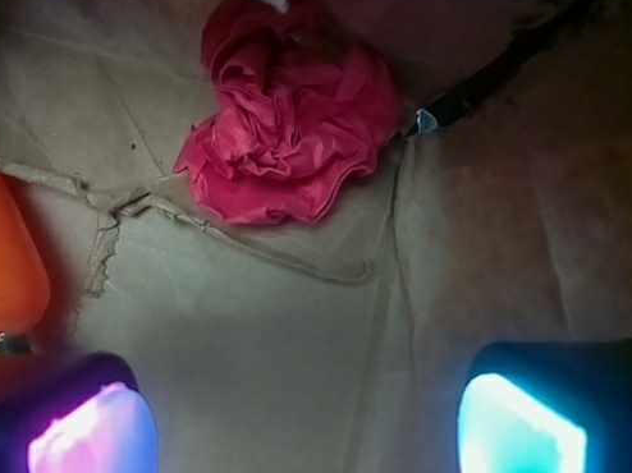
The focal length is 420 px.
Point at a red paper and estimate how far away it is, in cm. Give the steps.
Position in the image: (302, 122)
Endpoints: (269, 222), (314, 12)
Apparent size = sqrt((314 - 269)**2 + (222 - 12)**2) = 215 px
Real size ~ 5.4 cm
Distance from the camera = focal length * real size / apparent size = 420 * 5.4 / 215 = 10.5 cm
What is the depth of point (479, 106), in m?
0.101
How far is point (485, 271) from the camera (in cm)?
11.3
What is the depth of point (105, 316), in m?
0.121
